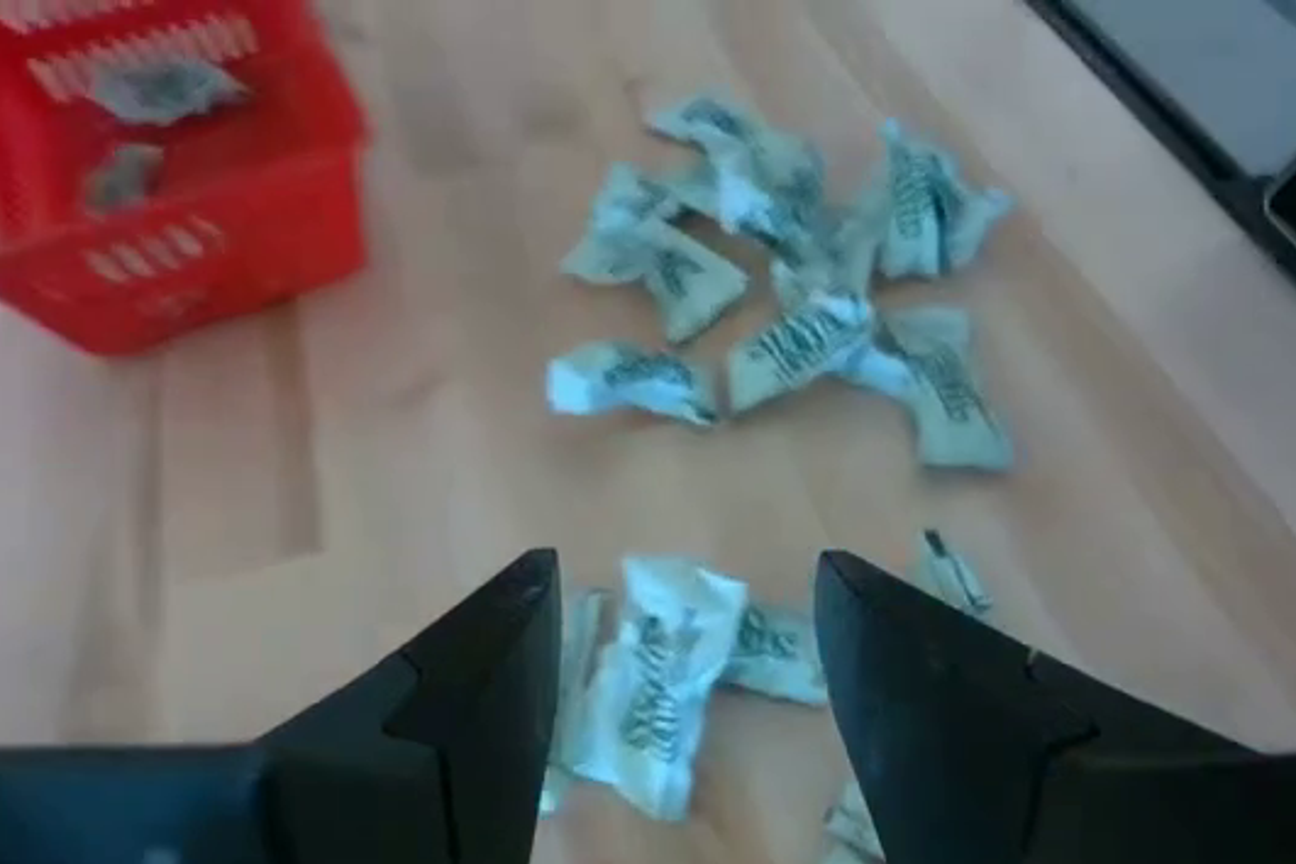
longest extent of the green-and-white packet @ (665, 660)	56mm
measured depth of the red basket @ (240, 235)	219mm
